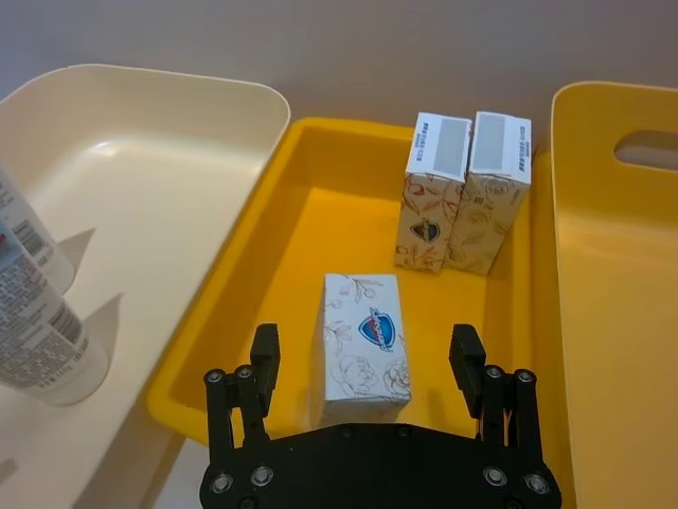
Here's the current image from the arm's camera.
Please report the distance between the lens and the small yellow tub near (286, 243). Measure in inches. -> Roughly 13.2 in
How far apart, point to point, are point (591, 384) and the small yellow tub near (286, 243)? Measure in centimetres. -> Roughly 23.7 cm
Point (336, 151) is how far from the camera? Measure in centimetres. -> Roughly 33.7 cm
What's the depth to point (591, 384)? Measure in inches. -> Roughly 10.6 in
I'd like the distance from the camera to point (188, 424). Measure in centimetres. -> Roughly 19.1 cm
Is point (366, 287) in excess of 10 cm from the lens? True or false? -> True
